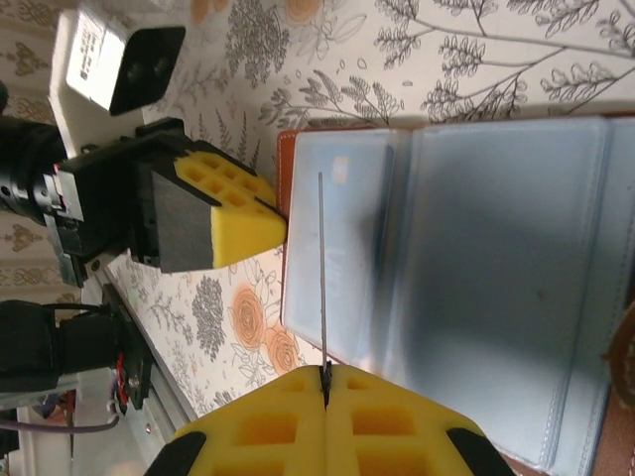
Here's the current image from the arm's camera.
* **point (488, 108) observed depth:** 126 mm
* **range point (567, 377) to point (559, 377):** 2 mm
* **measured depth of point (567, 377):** 102 mm
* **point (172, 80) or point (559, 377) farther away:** point (172, 80)
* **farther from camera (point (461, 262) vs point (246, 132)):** point (246, 132)
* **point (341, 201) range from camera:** 163 mm
